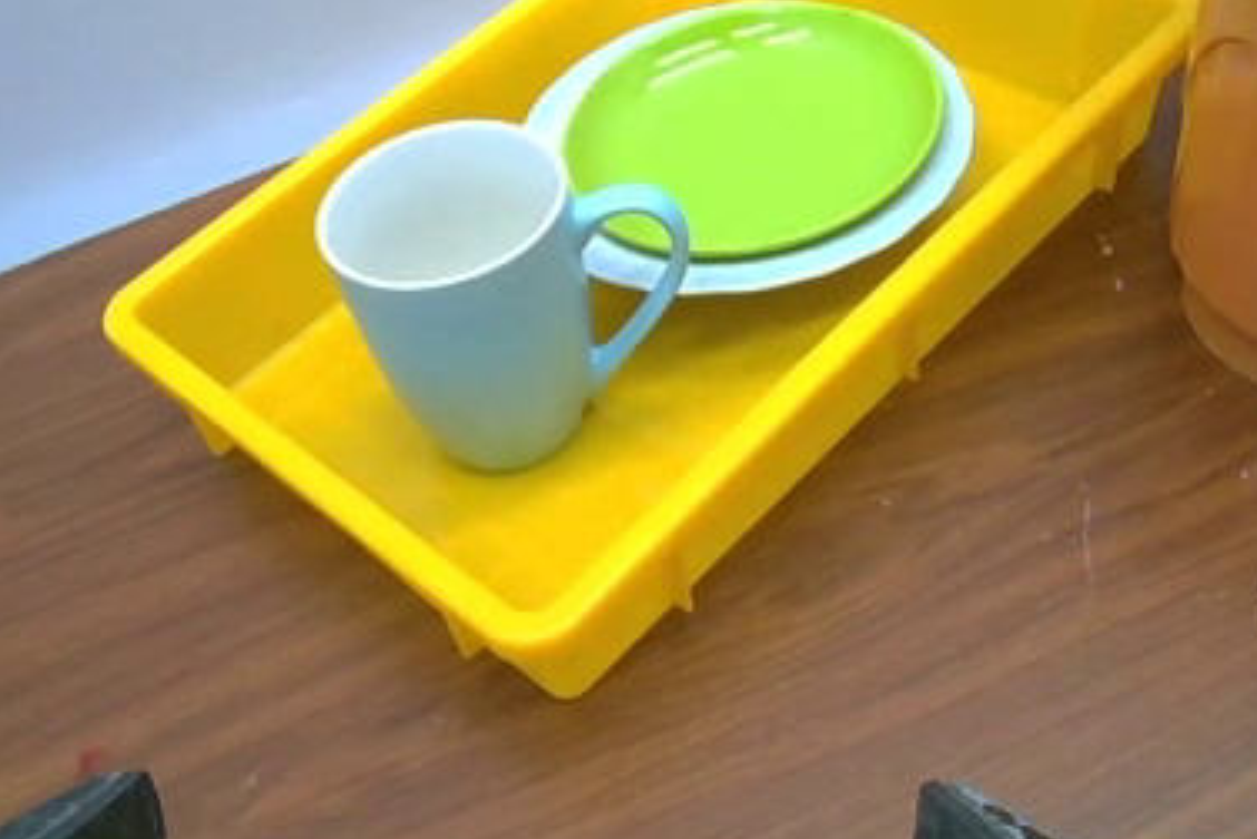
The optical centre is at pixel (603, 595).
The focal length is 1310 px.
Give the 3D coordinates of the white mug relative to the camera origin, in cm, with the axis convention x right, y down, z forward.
(-3.8, -9.4, 40.0)
